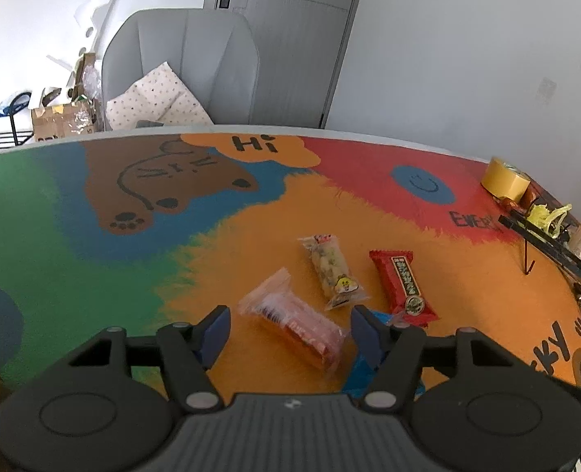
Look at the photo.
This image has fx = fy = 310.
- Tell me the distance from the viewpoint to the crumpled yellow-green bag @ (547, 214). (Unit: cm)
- Approximately 33.1 cm.
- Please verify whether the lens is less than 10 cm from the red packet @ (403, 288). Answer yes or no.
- No.
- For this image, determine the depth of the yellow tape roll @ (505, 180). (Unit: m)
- 0.387 m or so.
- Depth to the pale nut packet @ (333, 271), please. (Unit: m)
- Roughly 0.197 m.
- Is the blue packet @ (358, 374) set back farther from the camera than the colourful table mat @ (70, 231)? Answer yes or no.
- No.
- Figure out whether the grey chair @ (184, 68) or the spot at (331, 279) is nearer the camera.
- It looks like the spot at (331, 279) is nearer.
